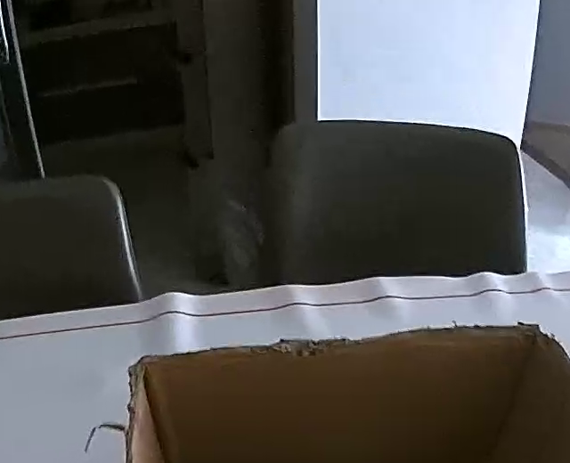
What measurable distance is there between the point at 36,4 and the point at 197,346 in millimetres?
3161

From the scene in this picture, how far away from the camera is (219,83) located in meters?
1.50

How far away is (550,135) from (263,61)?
2720 millimetres

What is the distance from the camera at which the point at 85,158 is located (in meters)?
3.00

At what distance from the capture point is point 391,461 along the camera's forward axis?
12.93 inches

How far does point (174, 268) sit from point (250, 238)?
1.360ft

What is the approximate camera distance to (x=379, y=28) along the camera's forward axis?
4.192ft

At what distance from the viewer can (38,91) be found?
9.764ft

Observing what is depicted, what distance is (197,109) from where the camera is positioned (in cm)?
156.2

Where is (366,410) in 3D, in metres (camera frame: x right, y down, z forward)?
(0.048, 0.102, 0.301)

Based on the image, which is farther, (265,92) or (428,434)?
(265,92)

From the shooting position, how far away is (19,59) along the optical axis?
1.25 m

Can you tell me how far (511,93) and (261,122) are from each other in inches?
27.82

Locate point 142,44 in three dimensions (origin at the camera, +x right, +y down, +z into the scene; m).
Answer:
(-0.778, -1.119, 2.986)

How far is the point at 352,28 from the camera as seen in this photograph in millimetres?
1270

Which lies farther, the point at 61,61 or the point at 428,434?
the point at 61,61

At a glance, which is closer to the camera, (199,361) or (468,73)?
(199,361)

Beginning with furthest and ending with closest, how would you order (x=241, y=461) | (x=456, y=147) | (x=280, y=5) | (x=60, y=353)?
(x=280, y=5) > (x=456, y=147) > (x=60, y=353) > (x=241, y=461)

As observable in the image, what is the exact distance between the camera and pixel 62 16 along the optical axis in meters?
2.96

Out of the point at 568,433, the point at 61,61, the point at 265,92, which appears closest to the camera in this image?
the point at 568,433

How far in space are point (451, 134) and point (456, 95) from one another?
2.352 feet

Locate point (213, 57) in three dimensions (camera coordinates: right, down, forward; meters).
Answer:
(-0.186, -0.493, 1.466)

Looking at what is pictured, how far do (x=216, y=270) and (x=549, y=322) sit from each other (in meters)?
1.31
